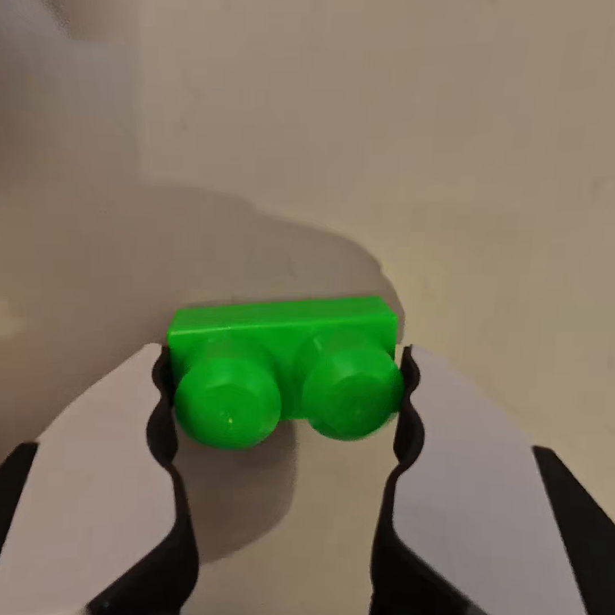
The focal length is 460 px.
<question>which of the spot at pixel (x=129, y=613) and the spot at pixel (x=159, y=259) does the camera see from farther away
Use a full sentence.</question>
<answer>Comparing the spot at pixel (x=129, y=613) with the spot at pixel (x=159, y=259), the object at greater depth is the spot at pixel (x=159, y=259).</answer>
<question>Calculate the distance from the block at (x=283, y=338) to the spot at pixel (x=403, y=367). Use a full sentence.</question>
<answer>The segment joining the block at (x=283, y=338) and the spot at pixel (x=403, y=367) has a length of 3.3 centimeters.</answer>
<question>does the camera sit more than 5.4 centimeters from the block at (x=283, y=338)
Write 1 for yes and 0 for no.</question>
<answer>1</answer>
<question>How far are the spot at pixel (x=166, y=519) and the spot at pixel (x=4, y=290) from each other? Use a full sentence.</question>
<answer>Measured point to point, the spot at pixel (x=166, y=519) and the spot at pixel (x=4, y=290) are 10.1 centimeters apart.</answer>
